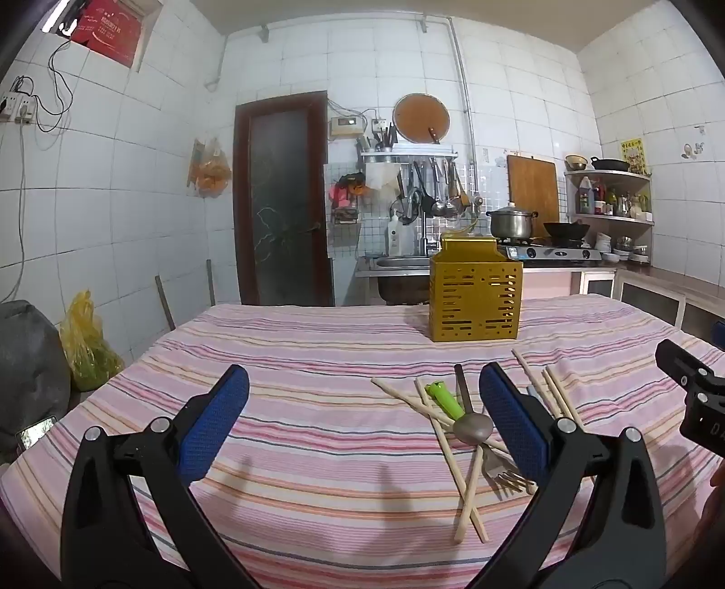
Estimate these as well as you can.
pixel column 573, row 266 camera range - 116.2 cm
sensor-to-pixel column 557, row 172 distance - 157.9 cm
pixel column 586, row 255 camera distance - 119.4 cm
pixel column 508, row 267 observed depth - 40.2 cm
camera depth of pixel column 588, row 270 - 114.9 cm
